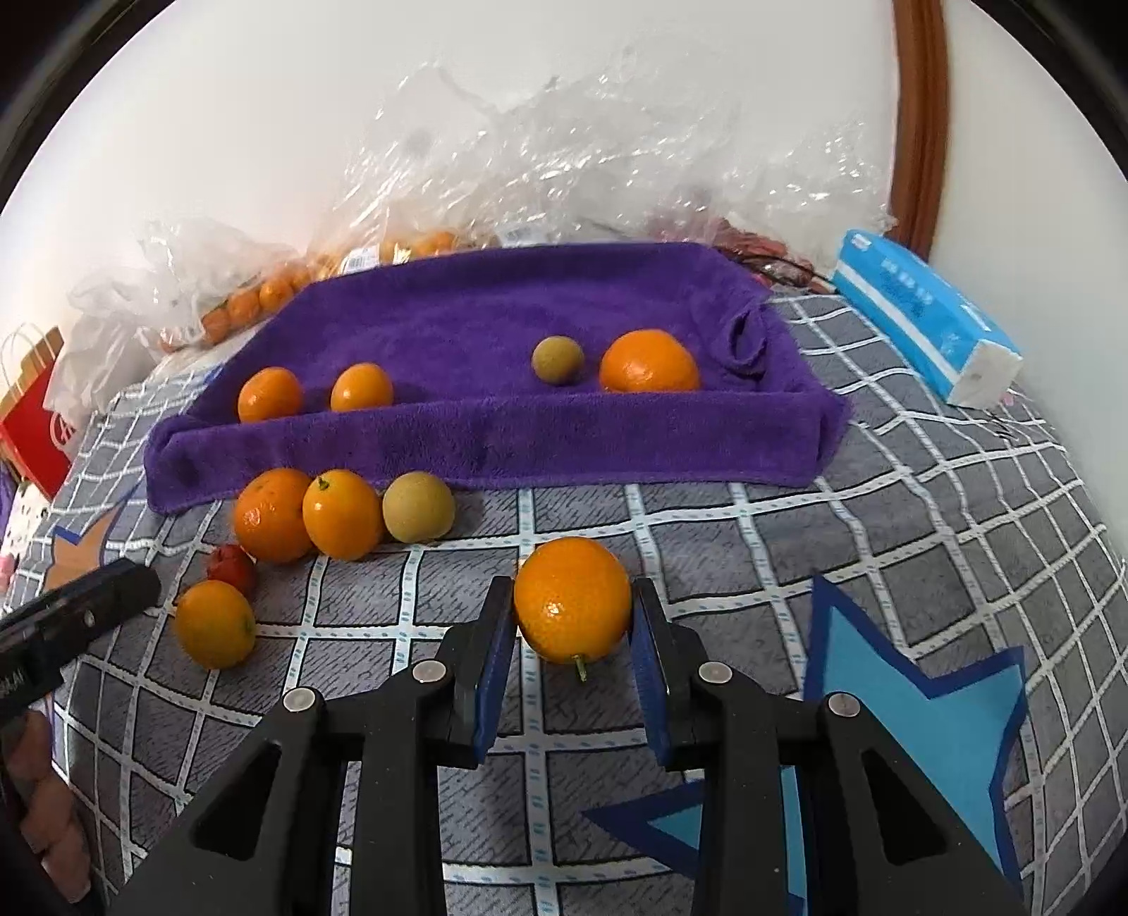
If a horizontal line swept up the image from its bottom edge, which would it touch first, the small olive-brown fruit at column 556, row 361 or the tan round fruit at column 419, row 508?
The tan round fruit
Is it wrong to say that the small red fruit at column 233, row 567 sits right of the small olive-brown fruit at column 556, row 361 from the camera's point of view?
Yes
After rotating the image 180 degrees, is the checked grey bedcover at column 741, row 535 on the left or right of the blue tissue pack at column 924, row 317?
Right
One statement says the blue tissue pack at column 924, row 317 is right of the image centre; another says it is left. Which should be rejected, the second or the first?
The second
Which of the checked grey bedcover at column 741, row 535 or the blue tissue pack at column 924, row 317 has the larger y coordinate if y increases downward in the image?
The checked grey bedcover
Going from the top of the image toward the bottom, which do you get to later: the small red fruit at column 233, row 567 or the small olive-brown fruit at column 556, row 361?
The small red fruit
